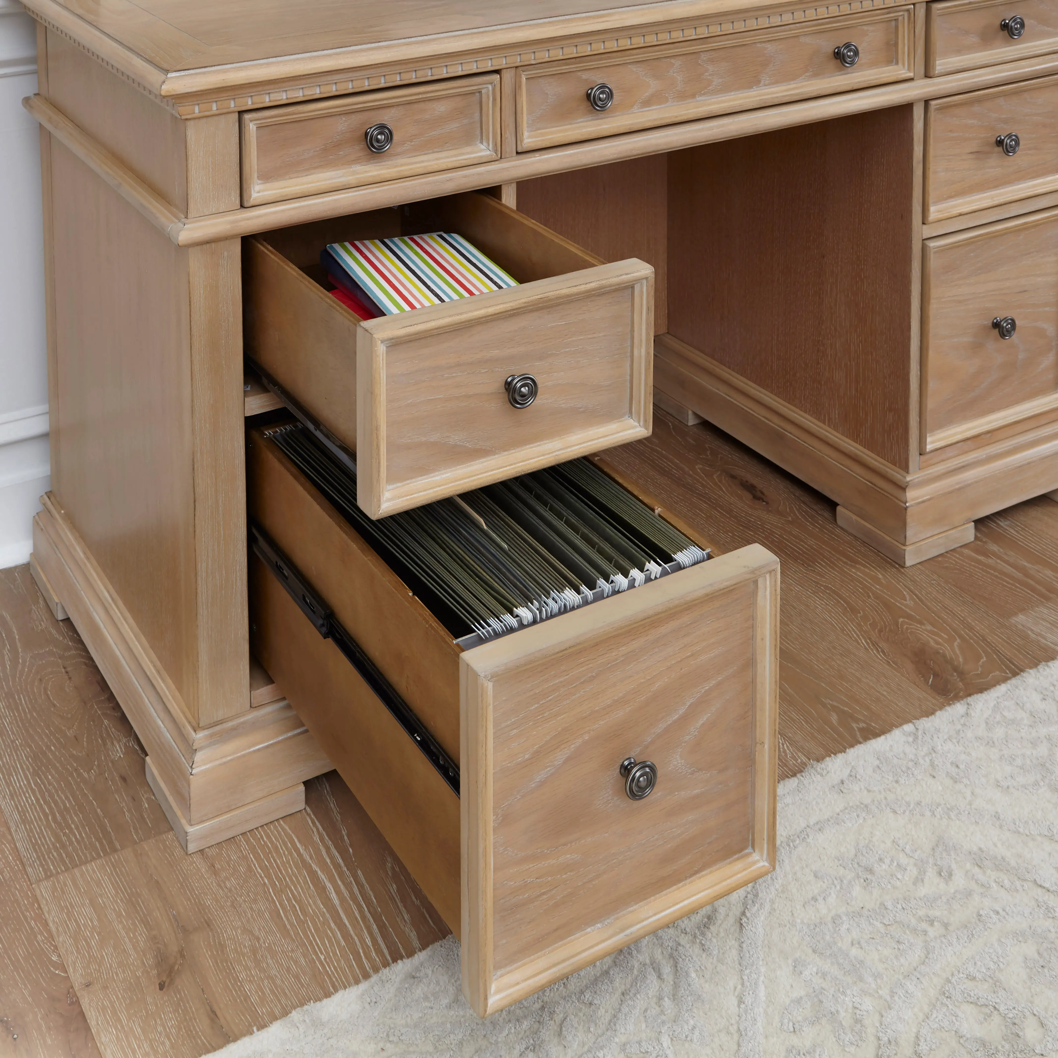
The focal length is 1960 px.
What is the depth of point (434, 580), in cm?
205.5
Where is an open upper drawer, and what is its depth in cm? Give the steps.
Location: (456, 351)
Opposite edges: (247, 339), (650, 367)
Size in pixels = sqrt((650 - 247)^2 + (367 - 339)^2) = 404 px
Physical size: about 41.8 cm
Depth = focal length * physical size / size in pixels = 1960 * 41.8 / 404 = 202.8 cm
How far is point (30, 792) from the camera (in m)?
2.479
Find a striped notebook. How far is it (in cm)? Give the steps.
Location: (418, 270)
Opposite edges: (331, 257), (515, 280)
Size in pixels = sqrt((515 - 331)^2 + (280 - 257)^2) = 185 px
Physical size: about 21.1 cm
Depth = focal length * physical size / size in pixels = 1960 * 21.1 / 185 = 223.5 cm
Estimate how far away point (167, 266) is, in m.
2.173
